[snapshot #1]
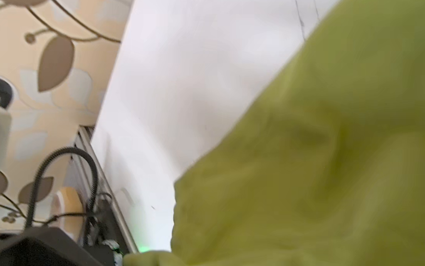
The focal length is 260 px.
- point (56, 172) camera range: 54 cm
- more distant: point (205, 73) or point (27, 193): Point (27, 193)
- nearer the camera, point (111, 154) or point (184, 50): Point (184, 50)
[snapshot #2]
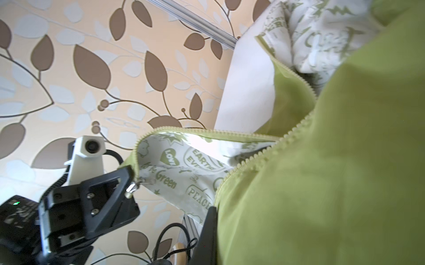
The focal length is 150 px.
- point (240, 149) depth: 13 cm
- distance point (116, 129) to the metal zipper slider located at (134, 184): 44 cm
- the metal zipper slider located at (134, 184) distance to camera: 20 cm
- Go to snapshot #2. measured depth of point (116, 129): 55 cm
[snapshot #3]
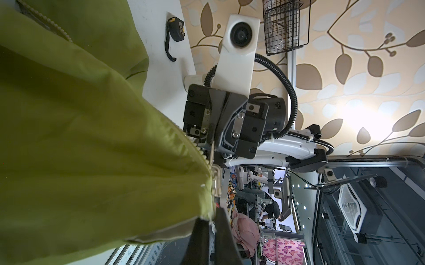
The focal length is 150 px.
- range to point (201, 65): 73 cm
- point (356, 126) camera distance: 66 cm
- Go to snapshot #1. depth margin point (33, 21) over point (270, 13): 17 cm
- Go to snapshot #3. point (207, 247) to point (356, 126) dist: 88 cm
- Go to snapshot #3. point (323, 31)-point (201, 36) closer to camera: Point (323, 31)
